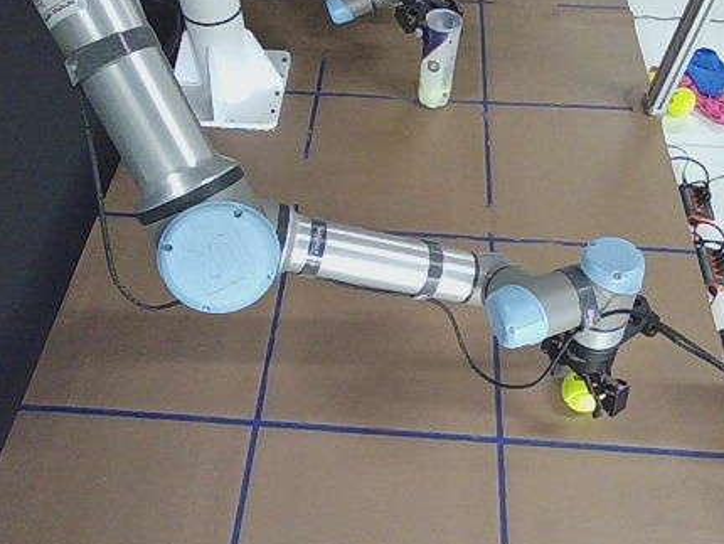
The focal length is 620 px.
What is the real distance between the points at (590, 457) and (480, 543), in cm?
22.6
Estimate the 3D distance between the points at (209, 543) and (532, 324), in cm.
58.2
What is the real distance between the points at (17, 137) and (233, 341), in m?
0.53
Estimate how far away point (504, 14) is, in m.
1.68
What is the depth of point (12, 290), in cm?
115.4
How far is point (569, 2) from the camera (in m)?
1.70
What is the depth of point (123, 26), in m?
0.57
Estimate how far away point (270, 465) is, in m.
0.98
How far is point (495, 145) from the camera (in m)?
1.39
